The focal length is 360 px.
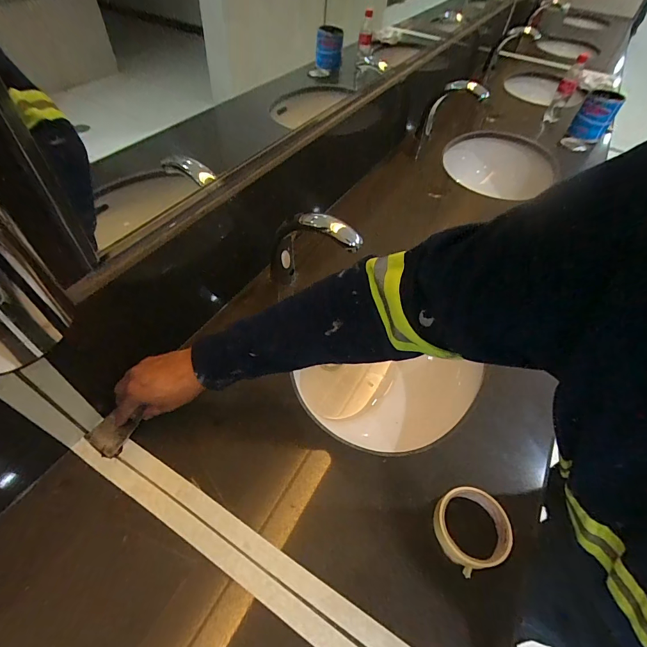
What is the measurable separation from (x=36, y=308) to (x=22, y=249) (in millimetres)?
51

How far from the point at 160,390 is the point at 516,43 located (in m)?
2.125

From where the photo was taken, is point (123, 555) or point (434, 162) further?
point (434, 162)

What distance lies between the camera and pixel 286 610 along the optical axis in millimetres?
388

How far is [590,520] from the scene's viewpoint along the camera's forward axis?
307mm

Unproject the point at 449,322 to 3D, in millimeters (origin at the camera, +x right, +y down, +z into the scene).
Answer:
(115, 0, 328)

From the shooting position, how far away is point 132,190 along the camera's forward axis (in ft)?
2.962

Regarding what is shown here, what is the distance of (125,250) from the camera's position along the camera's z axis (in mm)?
434

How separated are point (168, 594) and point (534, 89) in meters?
2.101

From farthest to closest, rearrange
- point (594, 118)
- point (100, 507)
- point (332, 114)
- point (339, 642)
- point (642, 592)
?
point (594, 118) → point (332, 114) → point (100, 507) → point (339, 642) → point (642, 592)

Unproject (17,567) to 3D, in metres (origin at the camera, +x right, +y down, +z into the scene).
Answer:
(-0.345, 0.275, 0.382)

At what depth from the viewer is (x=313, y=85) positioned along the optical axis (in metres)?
1.343

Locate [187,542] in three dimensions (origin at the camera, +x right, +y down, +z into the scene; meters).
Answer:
(-0.165, 0.267, 0.421)

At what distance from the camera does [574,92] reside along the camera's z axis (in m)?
1.317

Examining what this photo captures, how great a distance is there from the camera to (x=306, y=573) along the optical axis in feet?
1.353

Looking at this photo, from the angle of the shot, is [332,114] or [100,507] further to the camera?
[332,114]

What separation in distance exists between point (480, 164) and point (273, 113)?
31.05 inches

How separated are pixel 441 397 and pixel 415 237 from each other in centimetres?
90.8

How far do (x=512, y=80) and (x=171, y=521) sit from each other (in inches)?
76.72

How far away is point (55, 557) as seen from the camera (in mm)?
393

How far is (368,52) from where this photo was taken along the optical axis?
5.074ft

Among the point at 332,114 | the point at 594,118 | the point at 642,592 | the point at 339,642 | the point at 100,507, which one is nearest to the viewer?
the point at 642,592

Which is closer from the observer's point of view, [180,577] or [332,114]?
[180,577]
